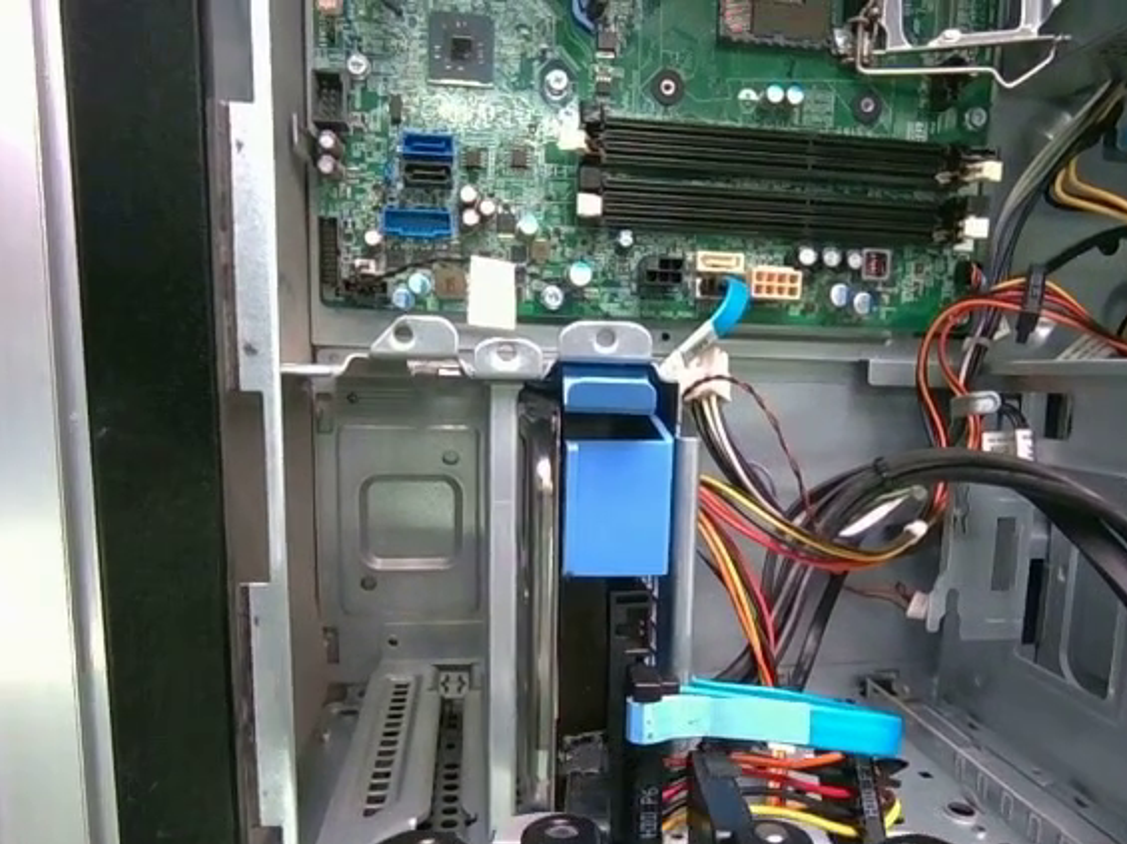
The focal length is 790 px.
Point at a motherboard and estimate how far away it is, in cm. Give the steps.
Pixel: (635, 150)
Endpoints: (312, 165), (992, 165)
Apparent size = 992 - 312 = 680 px
Physical size: about 23.7 cm
Distance = focal length * physical size / apparent size = 790 * 23.7 / 680 = 27.5 cm
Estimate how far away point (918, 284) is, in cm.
30.2
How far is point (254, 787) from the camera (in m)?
0.136
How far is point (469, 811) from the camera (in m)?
0.203
